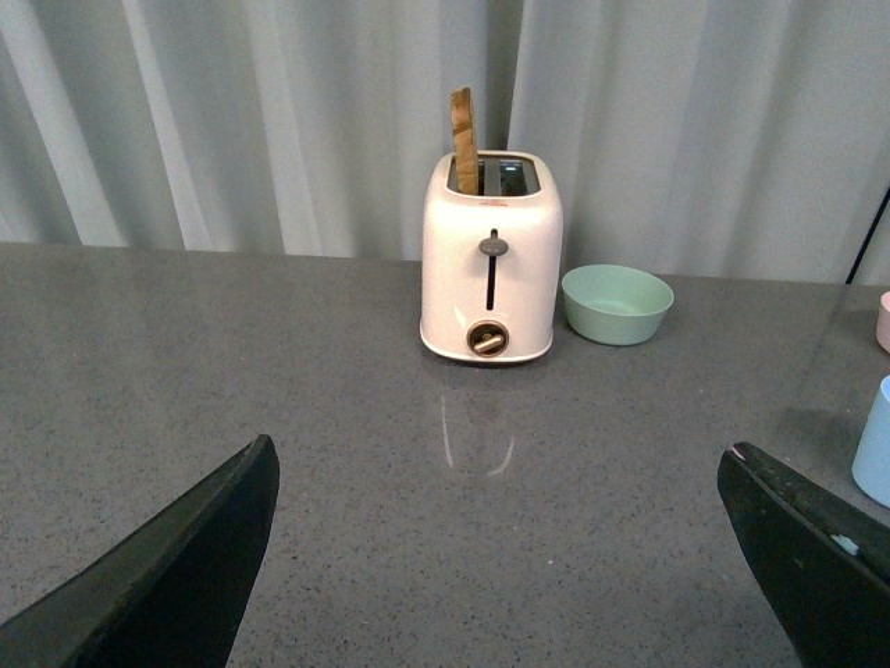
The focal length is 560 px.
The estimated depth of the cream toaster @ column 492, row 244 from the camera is 0.457 m.
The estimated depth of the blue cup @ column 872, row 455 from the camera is 0.408 m.
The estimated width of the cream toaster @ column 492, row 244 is 0.123 m.
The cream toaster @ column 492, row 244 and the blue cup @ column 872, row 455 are 0.327 m apart.
